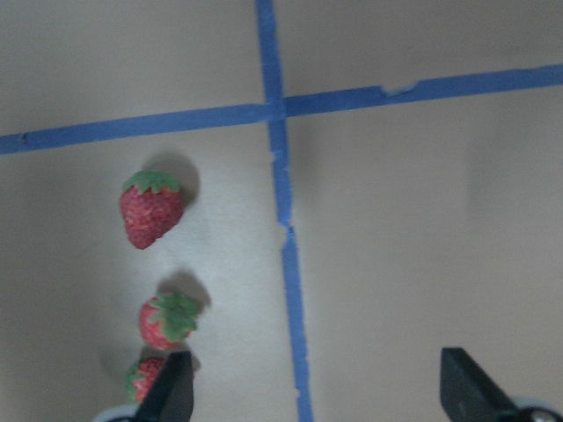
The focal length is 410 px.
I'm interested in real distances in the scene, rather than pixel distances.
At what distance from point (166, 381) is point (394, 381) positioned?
167 millimetres

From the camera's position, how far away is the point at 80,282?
241mm

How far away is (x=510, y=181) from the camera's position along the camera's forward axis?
211 millimetres

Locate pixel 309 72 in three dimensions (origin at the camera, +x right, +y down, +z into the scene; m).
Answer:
(0.013, -0.069, 0.202)

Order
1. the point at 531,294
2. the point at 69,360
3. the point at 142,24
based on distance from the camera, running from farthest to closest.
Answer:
1. the point at 69,360
2. the point at 531,294
3. the point at 142,24

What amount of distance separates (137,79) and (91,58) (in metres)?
0.03

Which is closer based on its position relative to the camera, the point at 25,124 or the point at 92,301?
the point at 25,124

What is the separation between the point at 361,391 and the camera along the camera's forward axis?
249 mm

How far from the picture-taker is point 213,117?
211mm

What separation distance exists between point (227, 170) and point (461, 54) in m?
0.13

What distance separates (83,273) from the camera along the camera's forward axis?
0.24 metres

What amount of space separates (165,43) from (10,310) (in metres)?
0.19

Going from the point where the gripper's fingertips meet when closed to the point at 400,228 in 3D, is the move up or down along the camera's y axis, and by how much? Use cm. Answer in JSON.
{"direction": "up", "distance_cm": 4.9}

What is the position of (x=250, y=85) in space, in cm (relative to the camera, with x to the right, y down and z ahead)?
(-1.6, -6.4, 20.5)

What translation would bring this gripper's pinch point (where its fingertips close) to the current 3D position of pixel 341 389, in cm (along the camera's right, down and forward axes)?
(2.4, 5.1, 8.9)

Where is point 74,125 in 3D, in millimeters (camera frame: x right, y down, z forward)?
(-111, -46, 217)

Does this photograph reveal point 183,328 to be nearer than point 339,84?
No

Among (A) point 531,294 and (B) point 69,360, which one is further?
(B) point 69,360

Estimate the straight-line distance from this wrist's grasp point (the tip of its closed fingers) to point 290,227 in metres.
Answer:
0.08

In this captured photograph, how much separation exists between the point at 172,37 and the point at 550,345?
0.878 feet

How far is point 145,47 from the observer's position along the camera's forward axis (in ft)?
0.67

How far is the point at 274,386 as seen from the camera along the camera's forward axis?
0.826 ft

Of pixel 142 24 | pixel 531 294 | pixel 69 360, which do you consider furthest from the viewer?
pixel 69 360

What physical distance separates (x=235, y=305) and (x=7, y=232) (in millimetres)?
138

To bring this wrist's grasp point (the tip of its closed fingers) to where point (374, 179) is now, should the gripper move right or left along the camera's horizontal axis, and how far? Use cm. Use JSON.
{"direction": "right", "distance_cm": 3.6}

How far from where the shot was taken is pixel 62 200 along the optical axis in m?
0.23

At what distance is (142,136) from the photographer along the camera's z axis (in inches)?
8.51
